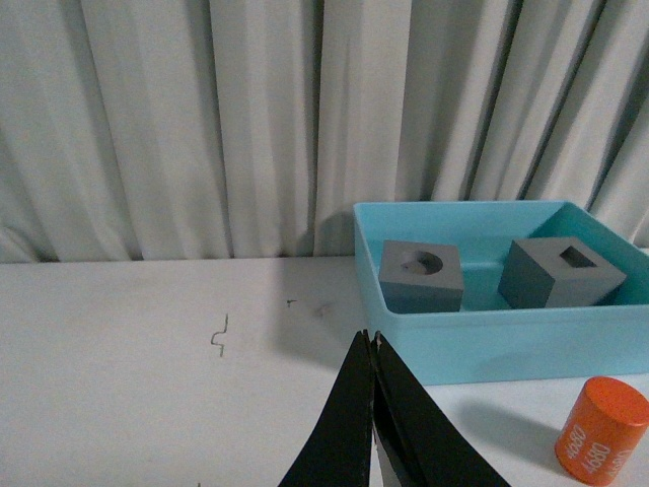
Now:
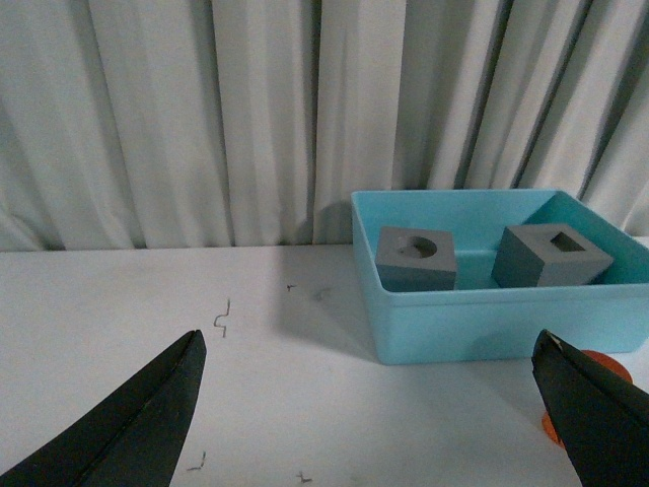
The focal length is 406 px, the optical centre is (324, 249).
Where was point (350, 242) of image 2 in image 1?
[352, 255]
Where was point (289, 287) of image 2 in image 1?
[289, 302]
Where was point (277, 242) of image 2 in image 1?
[277, 254]
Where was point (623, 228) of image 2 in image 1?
[632, 241]
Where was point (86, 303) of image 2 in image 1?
[79, 319]
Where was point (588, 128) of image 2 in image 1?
[598, 138]
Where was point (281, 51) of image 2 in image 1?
[281, 59]
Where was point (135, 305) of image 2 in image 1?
[130, 321]
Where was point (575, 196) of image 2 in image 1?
[583, 207]
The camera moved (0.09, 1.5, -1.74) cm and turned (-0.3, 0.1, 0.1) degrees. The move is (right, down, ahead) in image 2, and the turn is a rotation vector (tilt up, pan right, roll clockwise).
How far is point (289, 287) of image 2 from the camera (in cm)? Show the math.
Same point in image 1: (289, 302)
Lens distortion: small
Corrected for the turn = (289, 302) rotated by (0.3, -0.1, -0.1) degrees = (288, 300)
Disparity in y = 300 - 287 = 13 px
Pixels from centre = 300 - 249 = 51 px
Depth = (focal length × move down - pixels from centre × move ahead) / disparity = (406 × 1.5 - 51 × (-1.74)) / 13 = (609 - (-88.74)) / 13 = 697.74 / 13 = 53.7 cm
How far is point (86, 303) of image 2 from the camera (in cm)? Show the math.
Same point in image 1: (79, 319)
Lens distortion: small
Corrected for the turn = (79, 319) rotated by (0.3, -0.1, -0.1) degrees = (78, 317)
Disparity in y = 317 - 303 = 14 px
Pixels from centre = 317 - 249 = 68 px
Depth = (focal length × move down - pixels from centre × move ahead) / disparity = (406 × 1.5 - 68 × (-1.74)) / 14 = (609 - (-118.32)) / 14 = 727.32 / 14 = 52.0 cm
